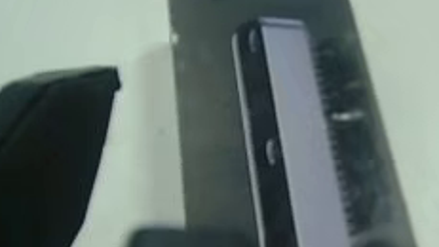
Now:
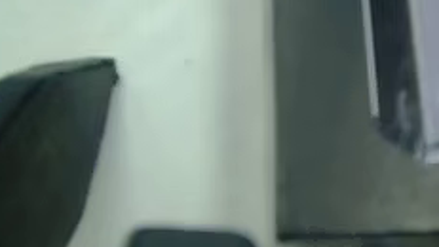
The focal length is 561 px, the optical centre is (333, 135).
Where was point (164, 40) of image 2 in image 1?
[102, 237]
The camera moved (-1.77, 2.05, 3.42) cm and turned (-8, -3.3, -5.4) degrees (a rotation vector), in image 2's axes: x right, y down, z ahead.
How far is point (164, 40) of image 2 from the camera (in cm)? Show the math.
Same point in image 1: (102, 237)
Lens distortion: small
With the camera's turn undone = (102, 237) rotated by (8, 3.3, 5.4) degrees = (137, 137)
Parallax in y = 137 - 40 = 97 px
Pixels from centre = 137 - 135 = 2 px
Depth = (focal length × move down - pixels from centre × move ahead) / parallax = (561 × 2.05 - 2 × 3.42) / 97 = (1150.05 - 6.84) / 97 = 1143.21 / 97 = 11.8 cm
